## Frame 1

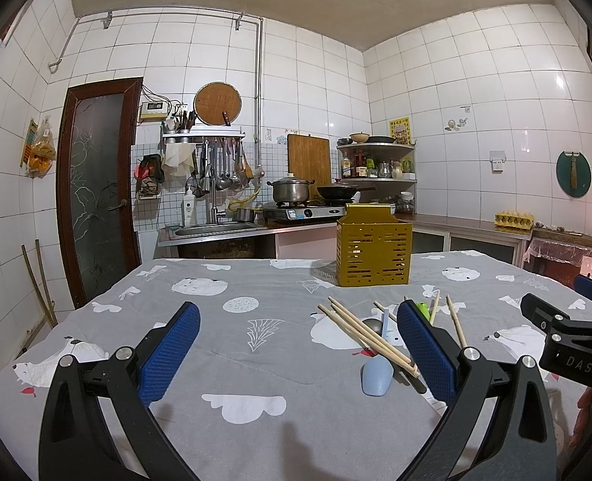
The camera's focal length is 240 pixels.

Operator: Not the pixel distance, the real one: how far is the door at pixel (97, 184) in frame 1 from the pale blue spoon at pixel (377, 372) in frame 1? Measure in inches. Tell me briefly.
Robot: 72.0 inches
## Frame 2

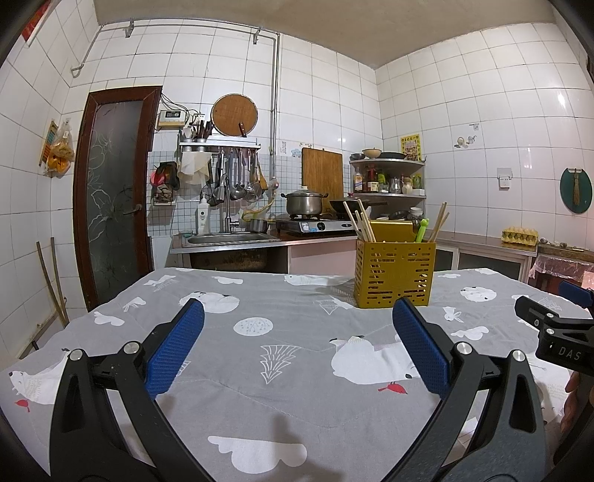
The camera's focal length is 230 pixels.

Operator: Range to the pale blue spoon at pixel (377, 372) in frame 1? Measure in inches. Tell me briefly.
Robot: Approximately 8.5 inches.
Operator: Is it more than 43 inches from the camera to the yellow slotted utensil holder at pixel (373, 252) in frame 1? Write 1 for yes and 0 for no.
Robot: 0
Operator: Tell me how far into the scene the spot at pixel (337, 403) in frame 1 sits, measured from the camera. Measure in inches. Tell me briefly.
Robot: 7.2 inches or so.
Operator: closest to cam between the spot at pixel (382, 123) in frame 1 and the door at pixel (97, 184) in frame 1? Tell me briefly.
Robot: That would be the door at pixel (97, 184) in frame 1.
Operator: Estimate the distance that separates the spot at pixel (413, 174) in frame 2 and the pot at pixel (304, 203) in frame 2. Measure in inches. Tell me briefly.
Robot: The distance is about 51.0 inches.
